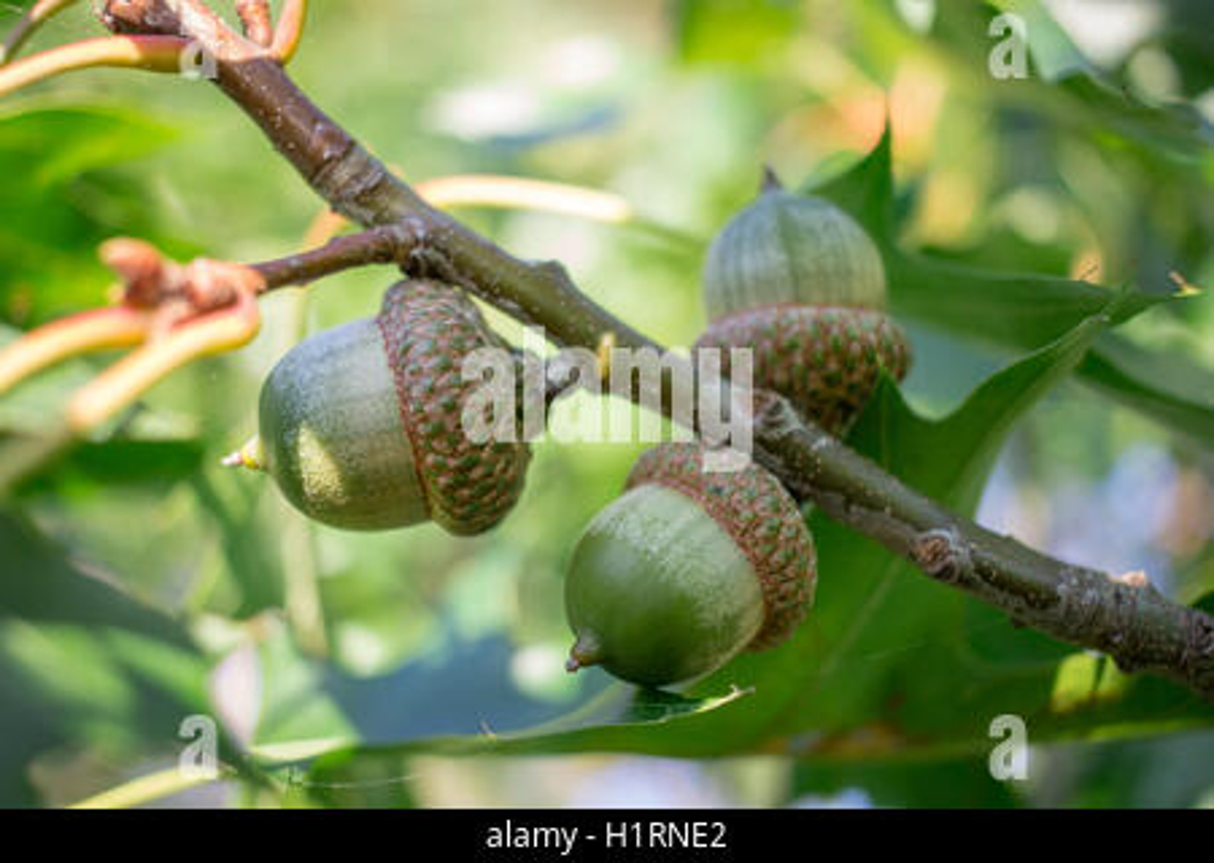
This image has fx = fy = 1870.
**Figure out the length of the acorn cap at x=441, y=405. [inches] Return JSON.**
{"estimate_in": 0.8}

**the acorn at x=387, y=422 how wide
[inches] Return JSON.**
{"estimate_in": 0.8}

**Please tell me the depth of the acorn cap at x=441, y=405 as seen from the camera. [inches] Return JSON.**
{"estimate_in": 5.7}

